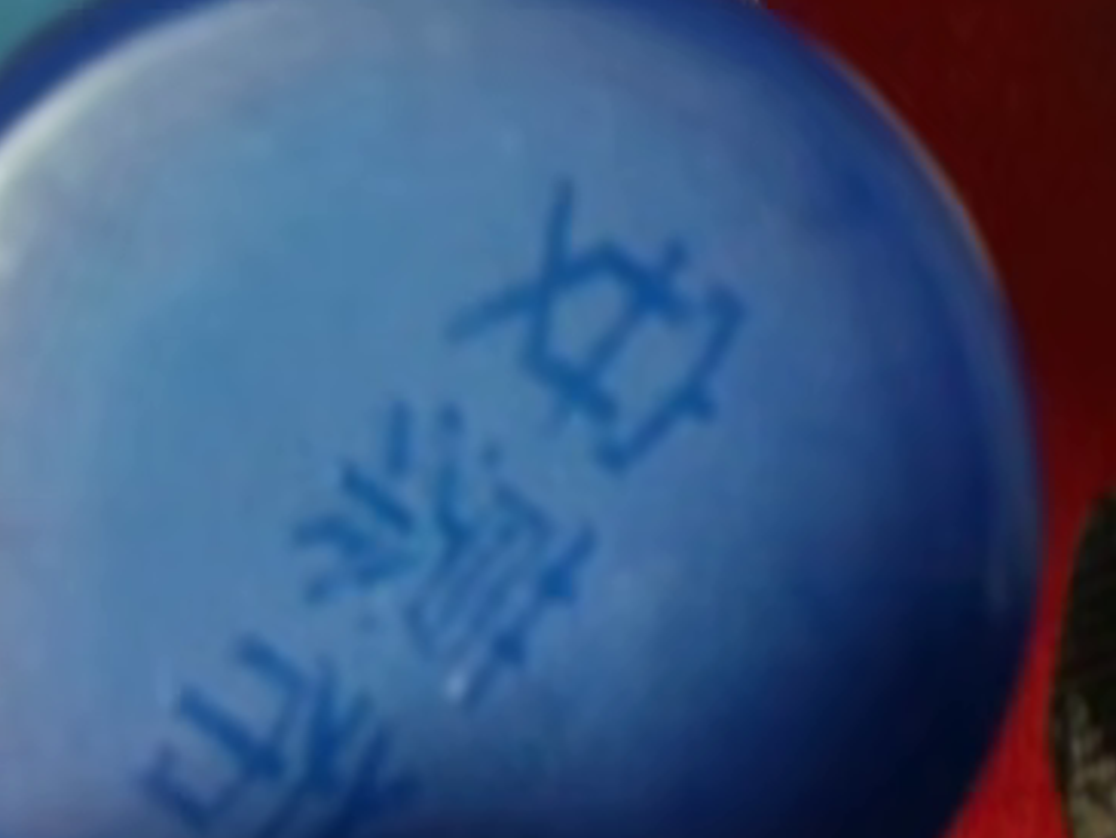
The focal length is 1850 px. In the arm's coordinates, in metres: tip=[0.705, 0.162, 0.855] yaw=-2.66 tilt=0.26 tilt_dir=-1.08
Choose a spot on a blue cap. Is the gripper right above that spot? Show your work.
Blue cap: pixel (426, 417)
Going straight down, the gripper lands at: (417, 257)
Gap right in the image ≈ -0.001 m
Gap up in the image ≈ 0.028 m (as if seen from straight overhead; perspective puts the point's pixel below the landing spot)
Image right, in the arm's axes = (cos(yaw), sin(yaw)) = (cos(-2.66), sin(-2.66)) = (-0.886, -0.463)
Image up, in the arm's axes = (-sin(yaw), cos(yaw)) = (0.463, -0.886)
Move = gap right × image right + gap up × image up = -0.001 × (-0.886, -0.463) + 0.028 × (0.463, -0.886) = (0.014, -0.024) m
New position = tip + move = (0.705, 0.162) + (0.014, -0.024) = (0.719, 0.138) m
Distance to move = √(0.014² + (-0.024)²) = 0.028 m
Lined up (within 0.02 m)? 0.028 ≥ 0.02, so no
